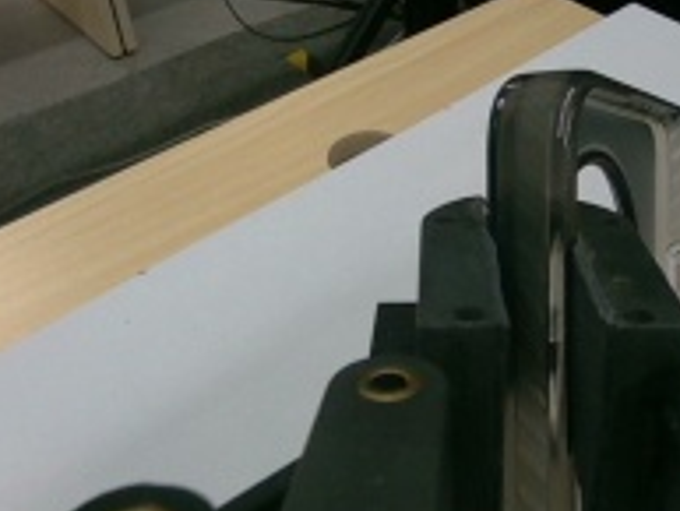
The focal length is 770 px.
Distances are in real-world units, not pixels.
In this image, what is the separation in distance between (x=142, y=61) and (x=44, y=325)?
144.5 centimetres

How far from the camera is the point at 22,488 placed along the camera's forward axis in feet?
1.008

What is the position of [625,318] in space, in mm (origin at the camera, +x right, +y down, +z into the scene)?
(29, 7, 76)

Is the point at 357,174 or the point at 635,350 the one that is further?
the point at 357,174

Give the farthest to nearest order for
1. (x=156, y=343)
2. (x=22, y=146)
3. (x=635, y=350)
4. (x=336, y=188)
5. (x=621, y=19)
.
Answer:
(x=22, y=146) → (x=621, y=19) → (x=336, y=188) → (x=156, y=343) → (x=635, y=350)

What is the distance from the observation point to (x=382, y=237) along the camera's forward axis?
38.6 cm

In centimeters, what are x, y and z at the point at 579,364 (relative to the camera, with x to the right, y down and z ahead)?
(2.8, 1.3, 8.6)

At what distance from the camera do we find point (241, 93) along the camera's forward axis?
1632 mm

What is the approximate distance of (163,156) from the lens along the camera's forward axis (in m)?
0.473

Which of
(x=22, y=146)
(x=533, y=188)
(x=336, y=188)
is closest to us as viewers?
(x=533, y=188)

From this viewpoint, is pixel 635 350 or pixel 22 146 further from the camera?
pixel 22 146

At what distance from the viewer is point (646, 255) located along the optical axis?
8.8cm

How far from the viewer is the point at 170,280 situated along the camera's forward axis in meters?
0.375

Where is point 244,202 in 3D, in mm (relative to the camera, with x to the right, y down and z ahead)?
(-51, -30, 440)

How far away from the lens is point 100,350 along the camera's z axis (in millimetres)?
350

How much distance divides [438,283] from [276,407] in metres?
0.246

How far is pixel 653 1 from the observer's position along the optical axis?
1122mm

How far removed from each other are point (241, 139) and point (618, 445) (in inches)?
16.69

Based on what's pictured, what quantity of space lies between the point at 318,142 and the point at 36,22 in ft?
5.363

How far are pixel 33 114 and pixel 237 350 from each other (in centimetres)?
143.4

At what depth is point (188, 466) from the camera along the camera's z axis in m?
0.308
